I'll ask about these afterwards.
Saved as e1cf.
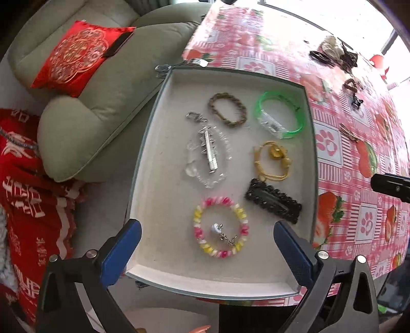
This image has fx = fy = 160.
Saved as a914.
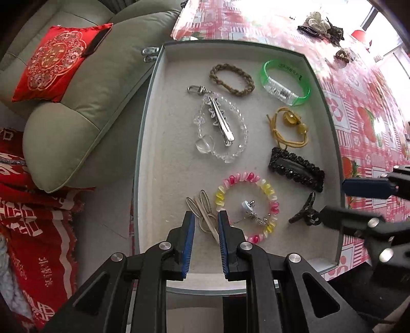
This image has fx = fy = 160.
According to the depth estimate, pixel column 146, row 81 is 42.8cm from the camera.
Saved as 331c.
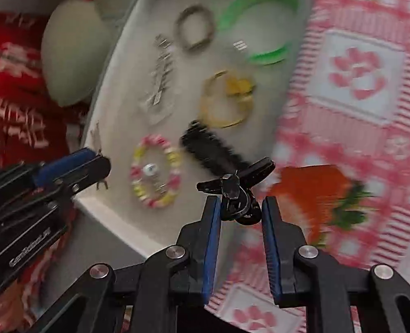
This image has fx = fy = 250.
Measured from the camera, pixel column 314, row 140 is 18.4cm away.
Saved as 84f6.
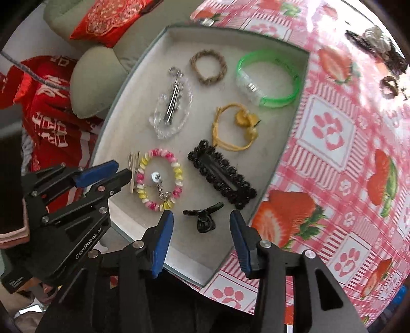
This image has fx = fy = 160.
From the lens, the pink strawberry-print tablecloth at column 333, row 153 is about 13.0cm away.
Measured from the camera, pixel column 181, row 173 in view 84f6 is 17.4cm away.
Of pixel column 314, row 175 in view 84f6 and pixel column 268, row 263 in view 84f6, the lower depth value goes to pixel column 268, row 263 in view 84f6.
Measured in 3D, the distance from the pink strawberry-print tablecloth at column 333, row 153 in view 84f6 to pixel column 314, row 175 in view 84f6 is 3.8cm.
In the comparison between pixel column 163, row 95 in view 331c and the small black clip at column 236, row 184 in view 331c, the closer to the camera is the small black clip at column 236, row 184 in view 331c.
